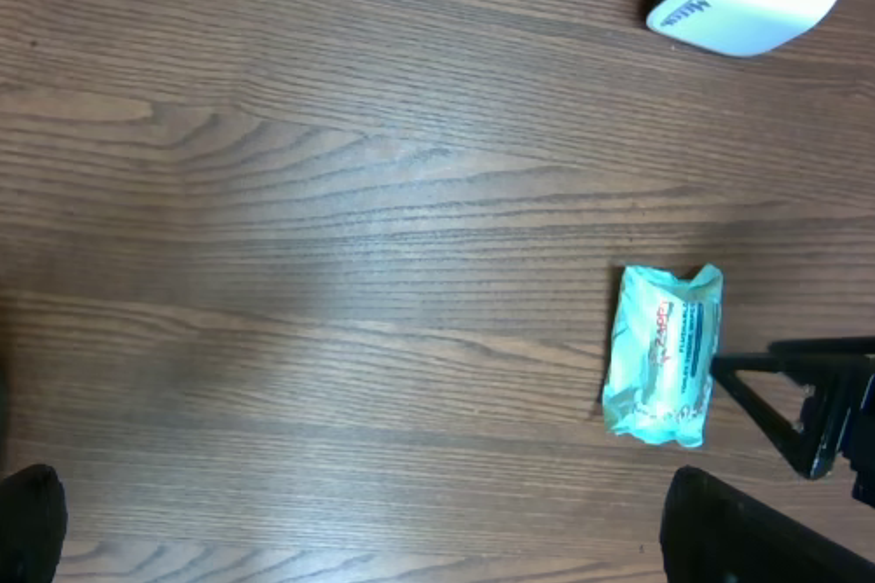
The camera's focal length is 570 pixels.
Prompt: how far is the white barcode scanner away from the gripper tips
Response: Approximately 394 millimeters.

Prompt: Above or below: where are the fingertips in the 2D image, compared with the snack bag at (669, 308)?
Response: Below.

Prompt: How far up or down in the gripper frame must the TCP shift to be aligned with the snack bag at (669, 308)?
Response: 103 millimeters down.

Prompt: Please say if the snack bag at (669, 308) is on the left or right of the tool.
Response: Right.

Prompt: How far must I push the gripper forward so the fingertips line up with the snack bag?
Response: Approximately 272 millimeters.

